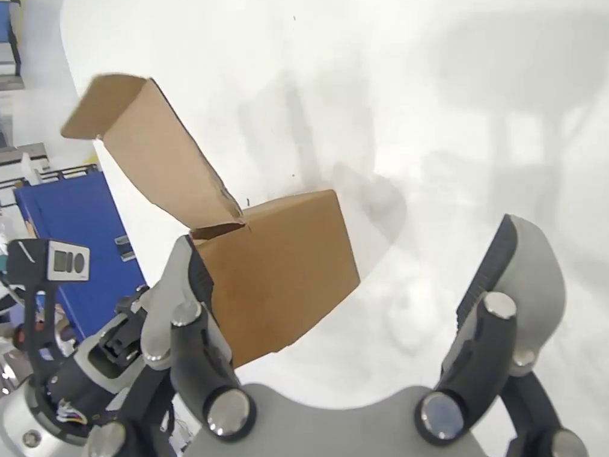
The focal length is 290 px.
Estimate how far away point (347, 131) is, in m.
0.193
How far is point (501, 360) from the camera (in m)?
0.067
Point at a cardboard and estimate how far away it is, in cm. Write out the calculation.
Pixel: (278, 261)
Edges: (133, 76), (317, 322)
Apparent span = √((317 - 133)² + (322 - 76)²) = 307 px
True span ≈ 17.3 cm
Depth = focal length · true span / apparent span = 290 · 17.3 / 307 = 16.3 cm
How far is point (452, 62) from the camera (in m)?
0.144
